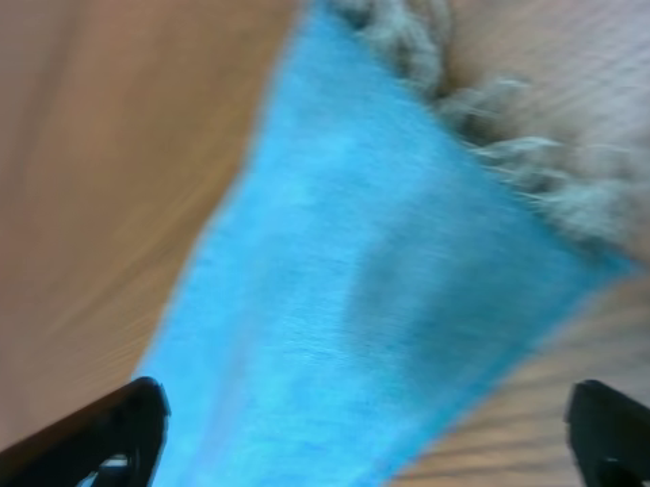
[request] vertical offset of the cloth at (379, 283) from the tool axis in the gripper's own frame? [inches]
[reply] 0.9 down
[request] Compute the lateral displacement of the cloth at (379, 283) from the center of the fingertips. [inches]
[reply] 0.2 right
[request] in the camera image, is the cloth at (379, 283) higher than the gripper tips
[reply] yes
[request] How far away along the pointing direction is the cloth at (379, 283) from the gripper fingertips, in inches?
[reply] 3.6
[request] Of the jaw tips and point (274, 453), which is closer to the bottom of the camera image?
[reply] point (274, 453)
